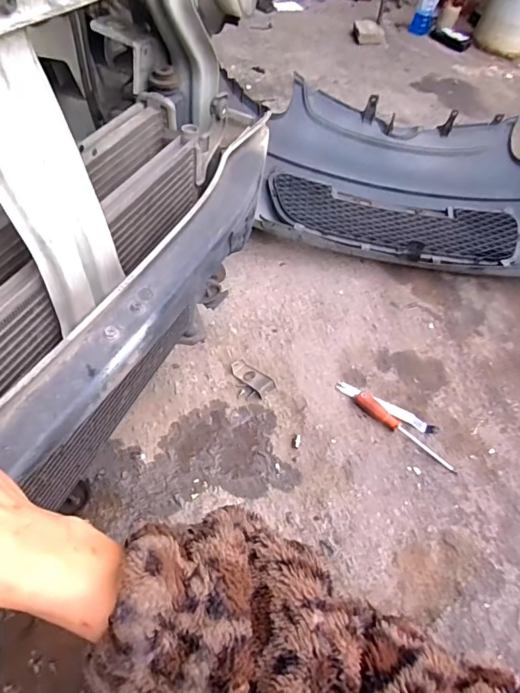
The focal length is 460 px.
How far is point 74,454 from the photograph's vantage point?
55.7 cm

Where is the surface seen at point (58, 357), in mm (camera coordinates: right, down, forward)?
(-169, 9, 386)

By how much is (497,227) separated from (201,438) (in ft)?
3.63

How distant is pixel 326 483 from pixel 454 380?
44.2 centimetres

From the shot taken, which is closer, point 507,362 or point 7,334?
point 7,334

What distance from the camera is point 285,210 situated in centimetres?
134.0

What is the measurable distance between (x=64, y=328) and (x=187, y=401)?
62.1 centimetres

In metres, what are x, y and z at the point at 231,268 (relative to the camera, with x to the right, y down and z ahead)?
(-0.079, -0.215, 1.270)

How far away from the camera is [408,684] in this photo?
0.798 ft

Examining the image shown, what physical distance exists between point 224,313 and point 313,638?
37.52 inches

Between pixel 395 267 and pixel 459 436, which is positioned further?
pixel 395 267

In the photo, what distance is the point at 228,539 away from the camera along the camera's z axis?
271 mm

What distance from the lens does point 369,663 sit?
10.24 inches

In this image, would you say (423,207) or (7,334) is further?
(423,207)

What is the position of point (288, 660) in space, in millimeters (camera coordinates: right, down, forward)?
(15, 164, 240)

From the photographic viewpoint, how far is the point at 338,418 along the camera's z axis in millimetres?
1013

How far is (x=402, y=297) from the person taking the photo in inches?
50.15

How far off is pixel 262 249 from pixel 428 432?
0.68m

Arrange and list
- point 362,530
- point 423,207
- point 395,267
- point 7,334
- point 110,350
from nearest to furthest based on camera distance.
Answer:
point 7,334 → point 110,350 → point 362,530 → point 395,267 → point 423,207

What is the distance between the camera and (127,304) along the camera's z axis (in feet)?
1.43

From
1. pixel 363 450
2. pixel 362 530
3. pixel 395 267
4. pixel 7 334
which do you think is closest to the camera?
pixel 7 334

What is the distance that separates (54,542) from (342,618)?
0.564 ft

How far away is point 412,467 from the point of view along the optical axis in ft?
3.14
